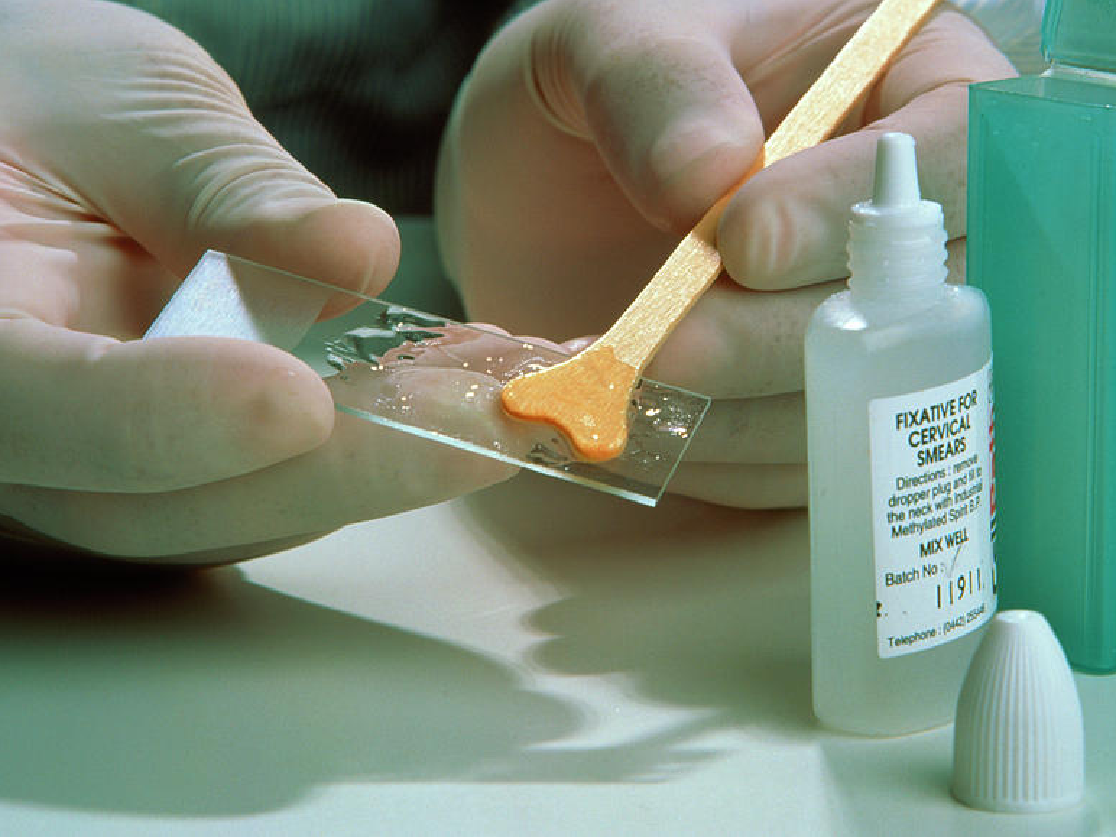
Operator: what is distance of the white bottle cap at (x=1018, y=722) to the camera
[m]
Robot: Roughly 0.268 m from the viewpoint.
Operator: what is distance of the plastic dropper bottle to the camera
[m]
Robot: Roughly 0.281 m from the viewpoint.
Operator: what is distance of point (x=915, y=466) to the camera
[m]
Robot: Roughly 0.281 m from the viewpoint.
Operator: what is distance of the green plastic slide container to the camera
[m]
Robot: Roughly 0.292 m from the viewpoint.
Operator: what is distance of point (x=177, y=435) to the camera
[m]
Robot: Roughly 0.296 m from the viewpoint.
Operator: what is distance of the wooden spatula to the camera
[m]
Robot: Roughly 0.347 m from the viewpoint.
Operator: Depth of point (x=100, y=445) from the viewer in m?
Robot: The camera is 0.300 m from point (x=100, y=445).
